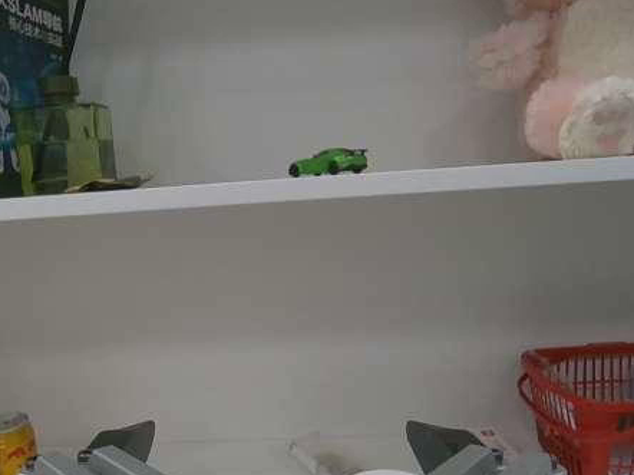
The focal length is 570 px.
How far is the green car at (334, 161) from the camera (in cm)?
55.5
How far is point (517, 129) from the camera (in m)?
0.66
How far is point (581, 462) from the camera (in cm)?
58.8
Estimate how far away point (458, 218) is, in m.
0.69
